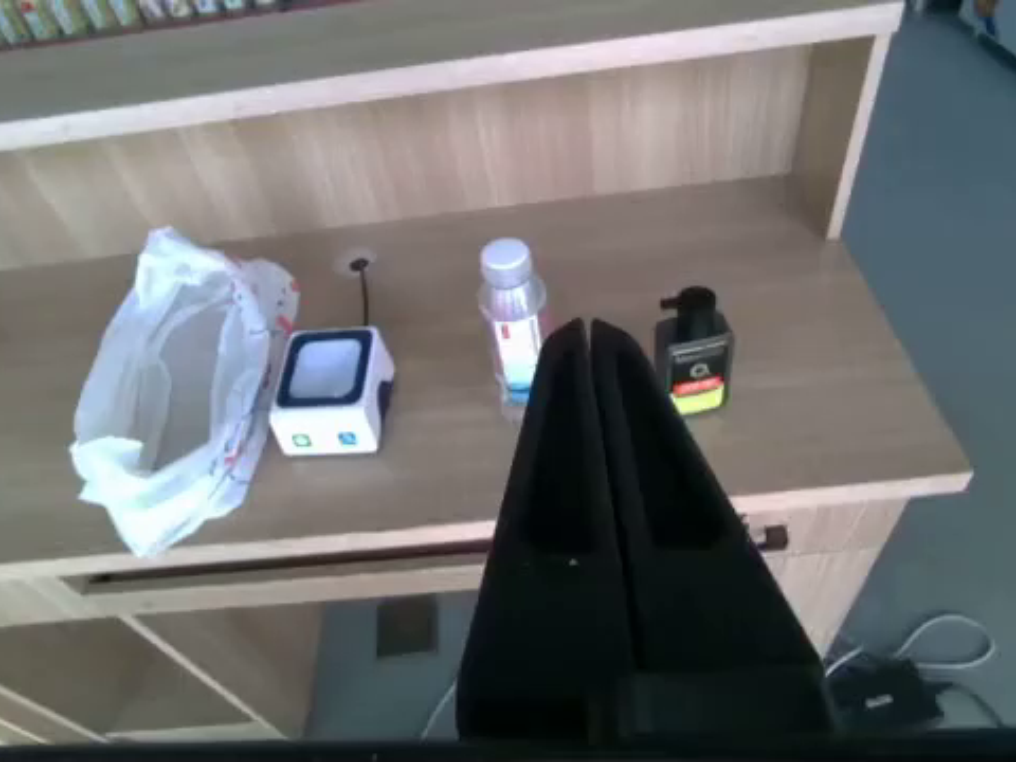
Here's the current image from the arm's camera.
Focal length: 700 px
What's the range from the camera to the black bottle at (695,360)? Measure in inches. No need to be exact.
The image puts the black bottle at (695,360) at a depth of 24 in.
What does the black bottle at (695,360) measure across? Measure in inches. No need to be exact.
The width of the black bottle at (695,360) is 3 in.
